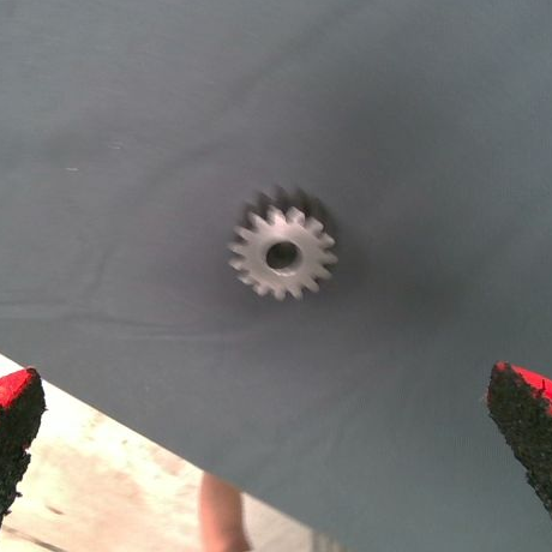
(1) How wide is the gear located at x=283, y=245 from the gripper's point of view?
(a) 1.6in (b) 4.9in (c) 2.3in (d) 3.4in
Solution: (a)
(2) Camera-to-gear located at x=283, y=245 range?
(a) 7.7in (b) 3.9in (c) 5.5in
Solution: (a)
